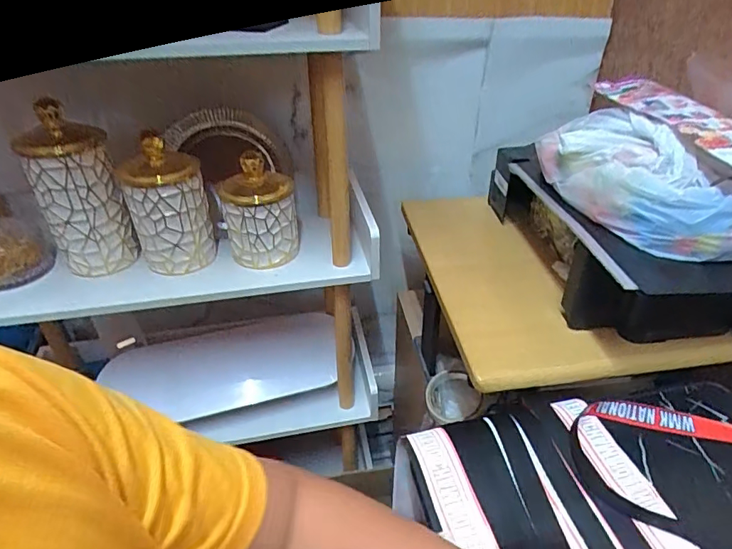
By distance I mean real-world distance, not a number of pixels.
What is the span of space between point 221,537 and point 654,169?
0.555 meters

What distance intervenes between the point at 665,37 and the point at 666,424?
631mm

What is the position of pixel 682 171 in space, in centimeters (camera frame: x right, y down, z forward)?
(35.0, -11.4, 52.5)

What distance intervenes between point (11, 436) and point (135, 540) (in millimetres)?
80

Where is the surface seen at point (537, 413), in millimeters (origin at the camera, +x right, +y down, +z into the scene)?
(193, 156, 542)

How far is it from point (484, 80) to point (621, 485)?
77.3 cm

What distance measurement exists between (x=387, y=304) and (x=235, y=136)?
19.57 inches

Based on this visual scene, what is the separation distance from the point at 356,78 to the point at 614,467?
857 mm

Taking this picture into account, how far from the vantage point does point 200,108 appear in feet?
3.144

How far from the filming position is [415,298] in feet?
3.386

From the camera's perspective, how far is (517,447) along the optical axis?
1.685ft

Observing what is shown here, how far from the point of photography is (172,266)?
75.9 cm

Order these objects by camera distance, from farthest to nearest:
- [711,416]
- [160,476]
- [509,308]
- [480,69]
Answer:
[480,69] > [509,308] > [711,416] > [160,476]

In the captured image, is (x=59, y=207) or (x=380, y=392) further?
(x=380, y=392)

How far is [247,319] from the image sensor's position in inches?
41.55

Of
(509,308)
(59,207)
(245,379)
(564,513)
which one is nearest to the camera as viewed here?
(564,513)

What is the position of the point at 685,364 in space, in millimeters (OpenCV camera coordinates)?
(385, 108, 571)

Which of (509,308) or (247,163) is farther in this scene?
(247,163)

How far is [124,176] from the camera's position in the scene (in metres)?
0.714

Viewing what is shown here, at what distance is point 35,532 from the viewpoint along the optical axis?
204 millimetres

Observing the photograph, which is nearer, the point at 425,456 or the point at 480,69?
the point at 425,456

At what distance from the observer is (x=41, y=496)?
0.209 metres

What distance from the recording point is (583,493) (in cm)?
46.5
